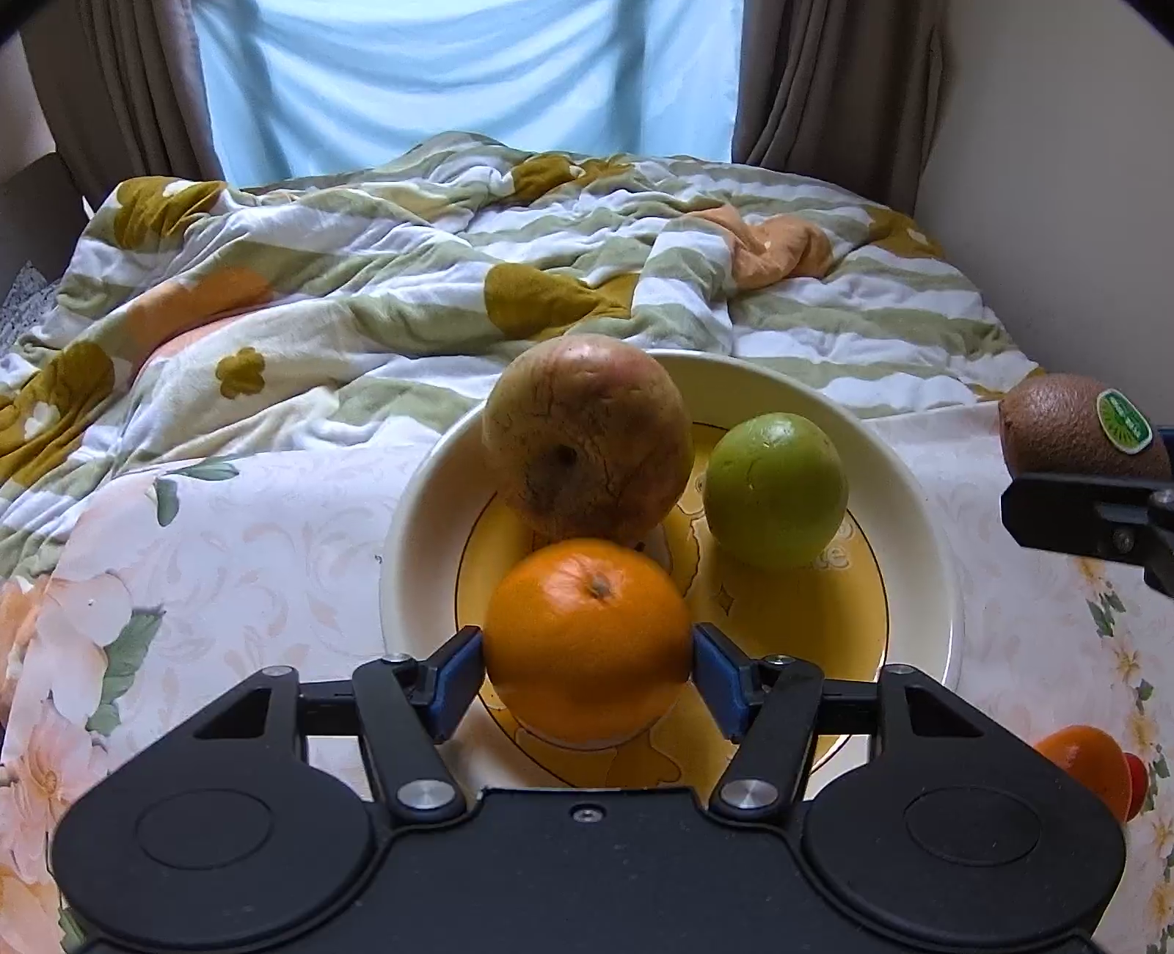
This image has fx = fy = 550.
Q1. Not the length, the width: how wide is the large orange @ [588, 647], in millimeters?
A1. about 51 mm

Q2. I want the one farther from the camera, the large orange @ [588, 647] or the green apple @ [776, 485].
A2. the green apple

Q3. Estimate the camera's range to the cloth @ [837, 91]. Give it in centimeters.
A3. about 84 cm

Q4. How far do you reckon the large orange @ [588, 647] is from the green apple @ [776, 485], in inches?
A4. about 3 in

